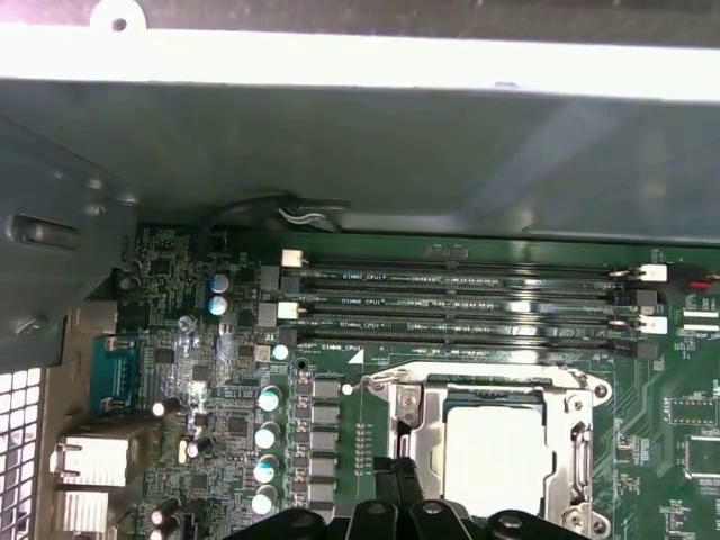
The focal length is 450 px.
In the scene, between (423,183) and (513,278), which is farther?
(513,278)

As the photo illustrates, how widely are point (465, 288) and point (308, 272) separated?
0.216 feet

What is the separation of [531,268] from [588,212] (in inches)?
1.89

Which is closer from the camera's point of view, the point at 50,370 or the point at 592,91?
the point at 592,91

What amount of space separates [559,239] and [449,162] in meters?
0.106

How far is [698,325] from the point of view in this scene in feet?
0.619

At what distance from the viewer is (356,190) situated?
0.138 metres

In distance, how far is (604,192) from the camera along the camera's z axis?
12.1 cm

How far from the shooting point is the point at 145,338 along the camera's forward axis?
0.187 meters

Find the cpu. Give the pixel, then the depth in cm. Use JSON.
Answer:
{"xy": [495, 455], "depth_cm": 17.7}

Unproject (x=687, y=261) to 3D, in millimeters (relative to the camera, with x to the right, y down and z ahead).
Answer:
(141, -6, 190)

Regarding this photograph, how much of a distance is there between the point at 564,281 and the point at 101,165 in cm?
17.2

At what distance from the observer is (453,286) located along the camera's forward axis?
0.615 feet

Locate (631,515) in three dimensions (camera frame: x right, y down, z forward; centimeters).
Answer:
(11.3, 10.0, 18.4)

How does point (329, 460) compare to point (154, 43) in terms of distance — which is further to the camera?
point (329, 460)

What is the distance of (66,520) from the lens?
0.512 ft

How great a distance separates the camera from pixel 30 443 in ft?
0.481

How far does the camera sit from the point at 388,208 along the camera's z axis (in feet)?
0.528
